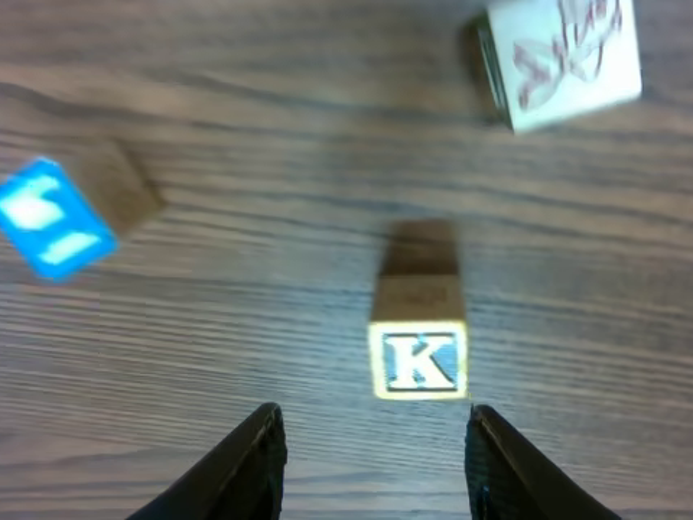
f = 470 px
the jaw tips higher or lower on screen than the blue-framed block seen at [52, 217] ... lower
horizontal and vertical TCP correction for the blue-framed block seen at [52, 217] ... 9 cm left / 3 cm up
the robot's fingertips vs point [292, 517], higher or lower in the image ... higher
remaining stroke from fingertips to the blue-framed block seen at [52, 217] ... 6 cm
